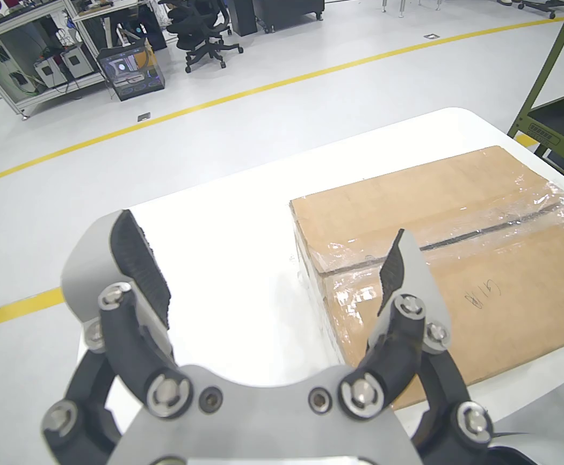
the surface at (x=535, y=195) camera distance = 0.280 metres
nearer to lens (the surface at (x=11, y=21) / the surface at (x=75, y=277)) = the surface at (x=75, y=277)
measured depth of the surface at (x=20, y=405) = 0.910 metres
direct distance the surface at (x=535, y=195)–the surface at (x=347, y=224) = 0.213 metres
